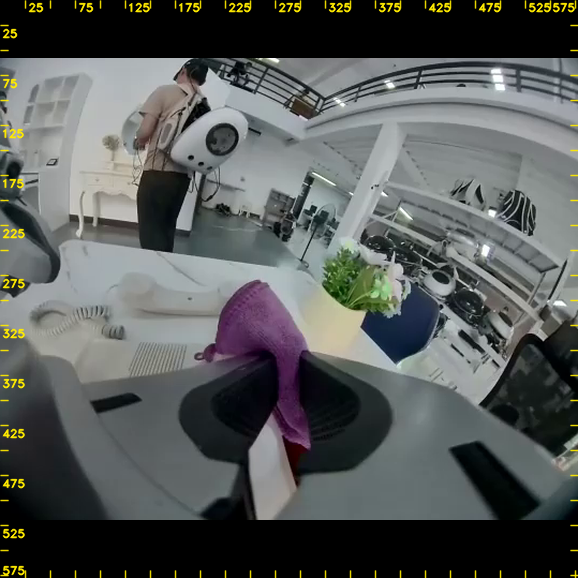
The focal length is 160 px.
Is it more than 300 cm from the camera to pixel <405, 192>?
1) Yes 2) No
2) No
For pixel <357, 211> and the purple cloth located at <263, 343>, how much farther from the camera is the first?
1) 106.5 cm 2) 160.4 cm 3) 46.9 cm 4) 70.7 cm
2) 160.4 cm
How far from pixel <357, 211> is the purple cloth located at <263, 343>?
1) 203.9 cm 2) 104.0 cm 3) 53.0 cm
1) 203.9 cm
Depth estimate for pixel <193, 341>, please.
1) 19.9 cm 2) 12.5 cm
1) 19.9 cm
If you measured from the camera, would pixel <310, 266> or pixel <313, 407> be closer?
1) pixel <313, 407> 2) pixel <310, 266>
1) pixel <313, 407>
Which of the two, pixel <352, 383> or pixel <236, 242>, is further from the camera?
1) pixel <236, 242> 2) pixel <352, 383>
1) pixel <236, 242>
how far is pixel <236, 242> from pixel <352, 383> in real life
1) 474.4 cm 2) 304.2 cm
2) 304.2 cm
